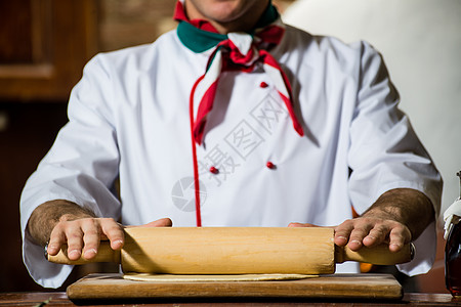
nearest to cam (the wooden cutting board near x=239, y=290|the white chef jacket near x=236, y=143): the wooden cutting board
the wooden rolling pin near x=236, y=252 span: 0.42 meters
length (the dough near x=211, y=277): 0.22 meters
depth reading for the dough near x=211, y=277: 1.20 meters
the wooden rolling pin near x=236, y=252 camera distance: 1.21 meters
